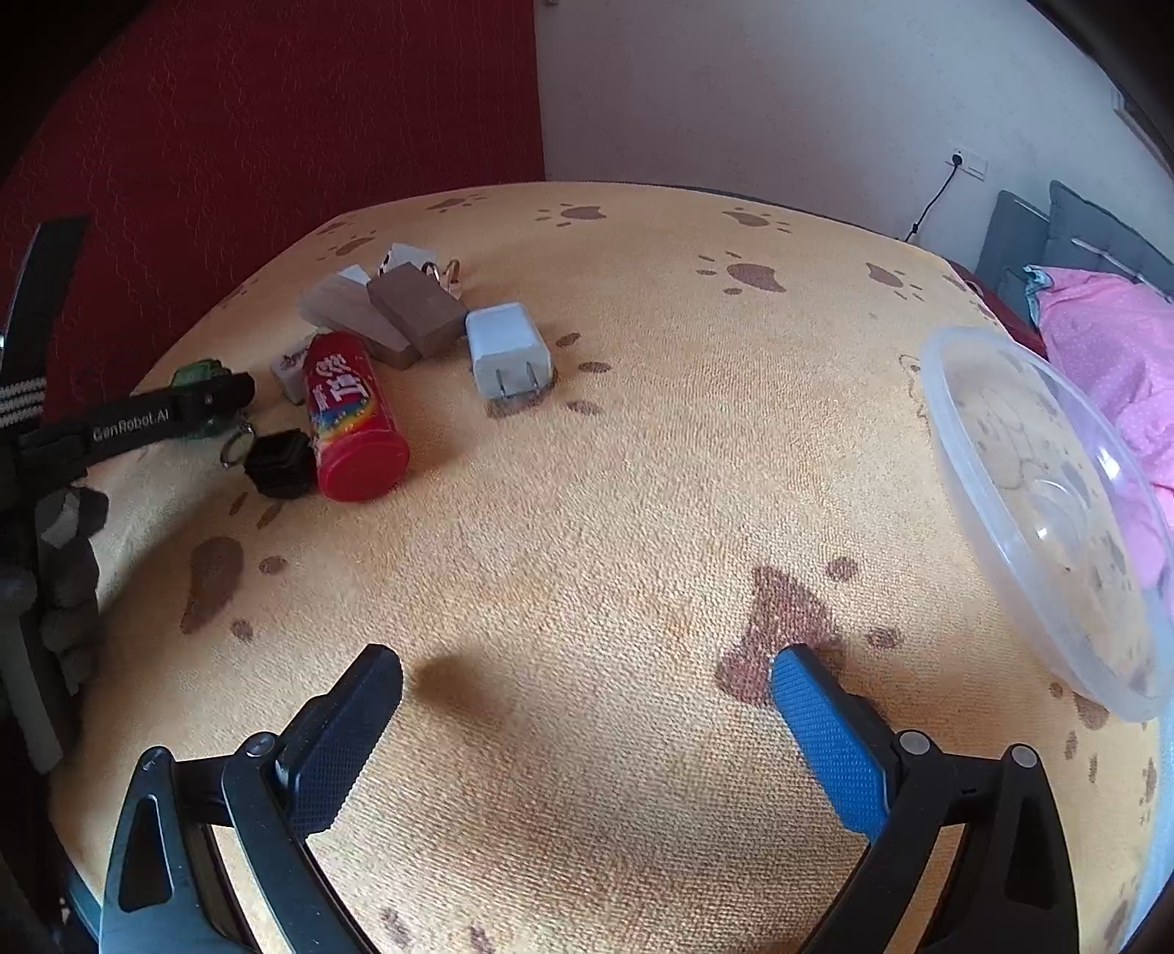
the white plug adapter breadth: 3.0 centimetres
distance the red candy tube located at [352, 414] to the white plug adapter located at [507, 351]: 6.3 centimetres
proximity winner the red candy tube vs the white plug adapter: the red candy tube
